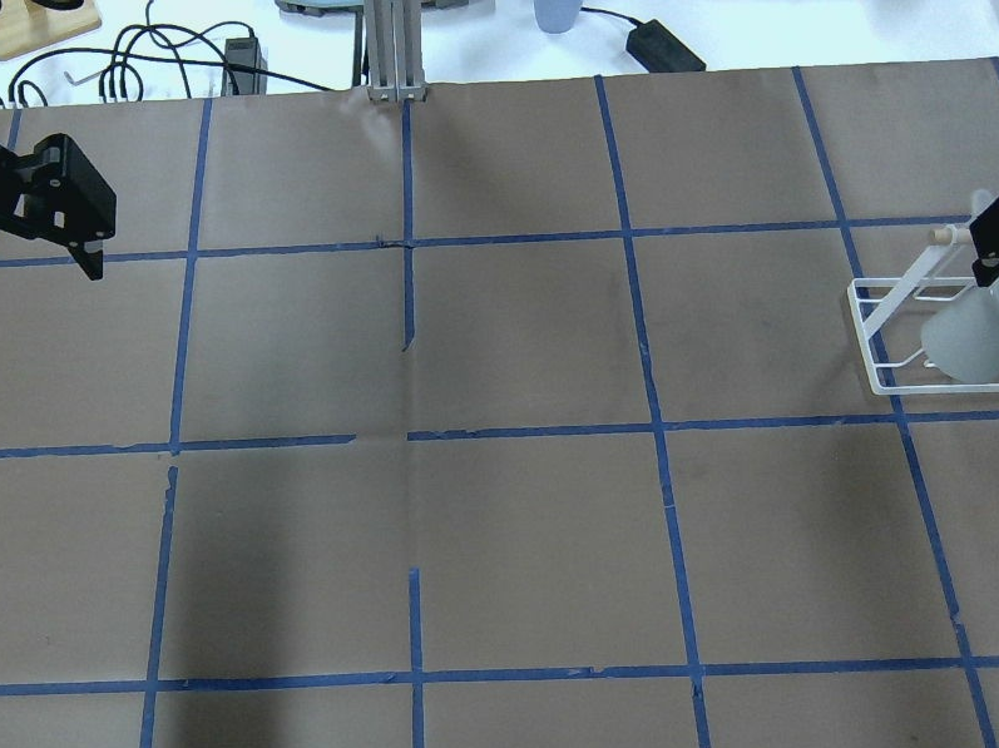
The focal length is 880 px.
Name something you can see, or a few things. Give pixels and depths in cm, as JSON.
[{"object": "black power adapter", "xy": [656, 49], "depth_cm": 115.5}, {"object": "aluminium frame post", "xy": [394, 28], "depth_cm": 97.1}, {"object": "blue cup on desk", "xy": [555, 16], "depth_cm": 118.5}]
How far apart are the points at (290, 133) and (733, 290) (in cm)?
54.5
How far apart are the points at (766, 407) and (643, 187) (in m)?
0.297
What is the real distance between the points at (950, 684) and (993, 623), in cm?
6.9
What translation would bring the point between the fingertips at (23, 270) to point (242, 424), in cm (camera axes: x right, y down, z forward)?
7.5, 8.5, 35.7
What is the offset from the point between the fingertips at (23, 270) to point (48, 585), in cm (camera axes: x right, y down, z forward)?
-10.0, 24.1, 29.4
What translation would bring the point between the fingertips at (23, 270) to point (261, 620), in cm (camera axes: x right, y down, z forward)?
10.7, 27.0, 27.2
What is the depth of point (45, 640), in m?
0.817
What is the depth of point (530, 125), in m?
1.043
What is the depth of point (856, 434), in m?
0.862
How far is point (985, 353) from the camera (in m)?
0.758
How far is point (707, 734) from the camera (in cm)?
75.2
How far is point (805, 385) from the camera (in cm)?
88.3
